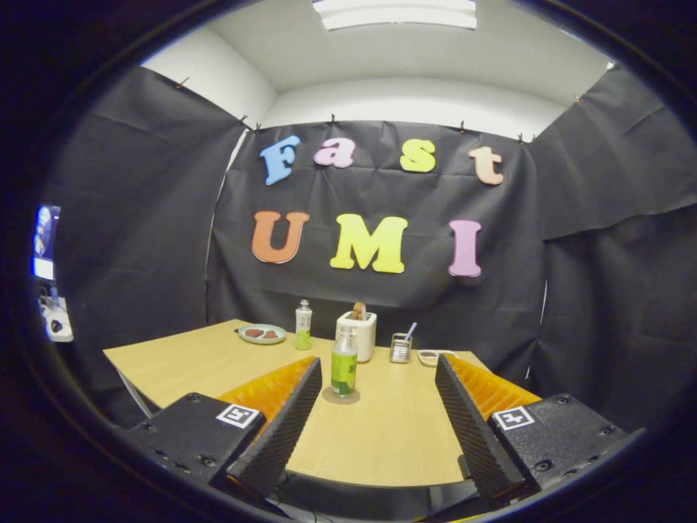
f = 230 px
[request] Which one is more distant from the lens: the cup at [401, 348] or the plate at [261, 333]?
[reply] the plate
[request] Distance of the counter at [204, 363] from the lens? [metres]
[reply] 0.527 metres
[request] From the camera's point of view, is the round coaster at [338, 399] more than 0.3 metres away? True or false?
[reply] true
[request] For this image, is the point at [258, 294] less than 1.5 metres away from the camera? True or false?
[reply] true
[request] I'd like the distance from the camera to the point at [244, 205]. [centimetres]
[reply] 124.2 centimetres
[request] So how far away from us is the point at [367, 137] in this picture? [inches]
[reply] 47.2 inches
